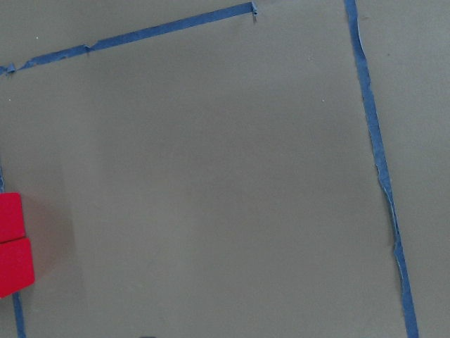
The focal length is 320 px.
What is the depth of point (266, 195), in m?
0.32
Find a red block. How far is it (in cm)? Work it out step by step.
Pixel: (16, 260)
Edges: (17, 240), (17, 291)
Span in the image = 291 − 240 = 51 px
Physical span ≈ 5.0 cm
Depth = focal length × physical span / span in the image = 320 × 5.0 / 51 = 31.4 cm
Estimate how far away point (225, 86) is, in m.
0.33
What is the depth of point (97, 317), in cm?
34.1
